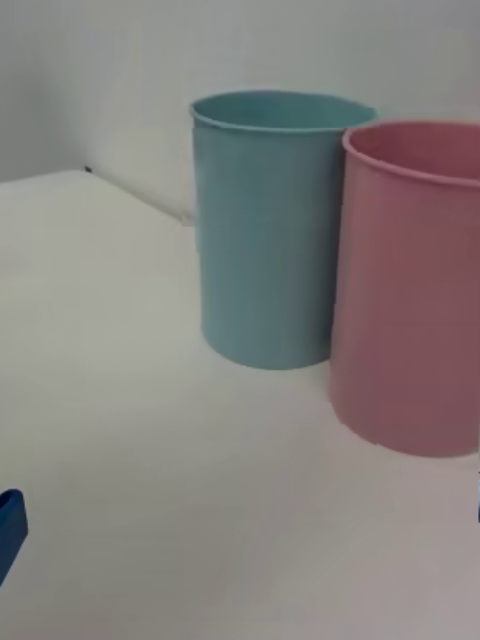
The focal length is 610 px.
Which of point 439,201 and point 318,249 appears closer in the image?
point 439,201

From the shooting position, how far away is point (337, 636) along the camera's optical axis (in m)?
0.342

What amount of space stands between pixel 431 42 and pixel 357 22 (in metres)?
0.084

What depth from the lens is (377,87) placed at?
0.560 m

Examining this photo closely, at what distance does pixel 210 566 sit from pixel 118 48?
2.516 ft

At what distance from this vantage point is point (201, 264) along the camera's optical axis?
0.574 meters

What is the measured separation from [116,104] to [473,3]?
61.3cm

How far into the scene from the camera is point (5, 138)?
4.527ft

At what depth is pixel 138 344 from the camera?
0.603 meters

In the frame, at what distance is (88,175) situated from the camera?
106.9cm

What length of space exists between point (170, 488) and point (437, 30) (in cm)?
42.3

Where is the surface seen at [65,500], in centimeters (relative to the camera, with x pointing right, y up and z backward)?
(-12.4, -12.8, -42.9)

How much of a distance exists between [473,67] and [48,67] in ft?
2.768

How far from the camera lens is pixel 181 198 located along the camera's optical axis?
88.0 cm

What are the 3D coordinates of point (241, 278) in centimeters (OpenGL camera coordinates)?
(0.2, 3.6, -53.2)

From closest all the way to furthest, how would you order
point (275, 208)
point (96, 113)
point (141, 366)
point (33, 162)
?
point (275, 208) < point (141, 366) < point (96, 113) < point (33, 162)

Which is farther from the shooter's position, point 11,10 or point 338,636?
point 11,10

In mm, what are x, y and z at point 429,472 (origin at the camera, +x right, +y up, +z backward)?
(144, -116, -456)

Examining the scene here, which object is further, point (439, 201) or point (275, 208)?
point (275, 208)

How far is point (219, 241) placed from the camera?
52.9 cm

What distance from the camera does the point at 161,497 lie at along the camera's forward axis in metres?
0.433

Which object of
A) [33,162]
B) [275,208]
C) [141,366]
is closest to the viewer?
[275,208]
